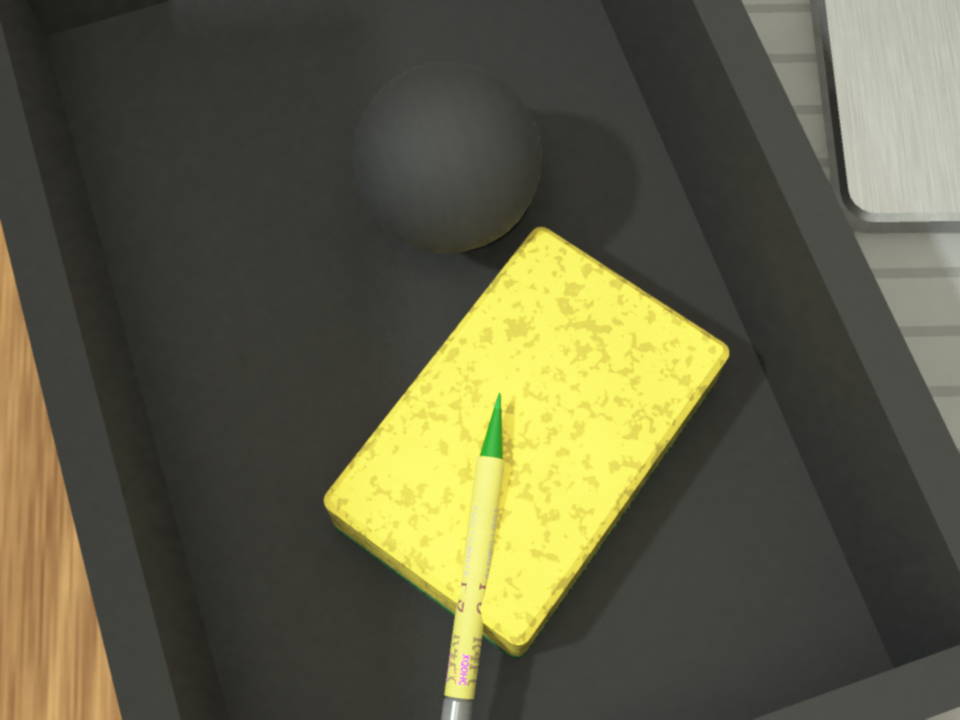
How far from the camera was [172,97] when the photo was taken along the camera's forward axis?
43.4 centimetres

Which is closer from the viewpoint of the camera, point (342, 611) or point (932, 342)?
point (342, 611)

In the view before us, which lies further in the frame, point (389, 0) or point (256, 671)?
point (389, 0)

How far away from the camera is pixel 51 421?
32.1 cm

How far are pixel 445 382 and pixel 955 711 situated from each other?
0.17 meters

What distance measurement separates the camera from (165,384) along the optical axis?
400 mm

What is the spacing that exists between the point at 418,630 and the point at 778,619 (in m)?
0.10

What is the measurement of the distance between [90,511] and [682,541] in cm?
16.4

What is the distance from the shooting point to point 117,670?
0.988 feet

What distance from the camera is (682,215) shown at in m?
0.42

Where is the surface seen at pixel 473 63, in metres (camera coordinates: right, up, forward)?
(-0.002, 0.096, 0.438)

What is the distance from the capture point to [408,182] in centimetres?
35.3

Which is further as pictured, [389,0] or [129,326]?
[389,0]

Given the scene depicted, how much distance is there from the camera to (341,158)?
1.398ft

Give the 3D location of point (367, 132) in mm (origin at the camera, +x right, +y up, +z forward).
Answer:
(-30, 60, 360)

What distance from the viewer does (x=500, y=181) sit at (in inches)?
14.00

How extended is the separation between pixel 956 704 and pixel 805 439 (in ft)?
0.33
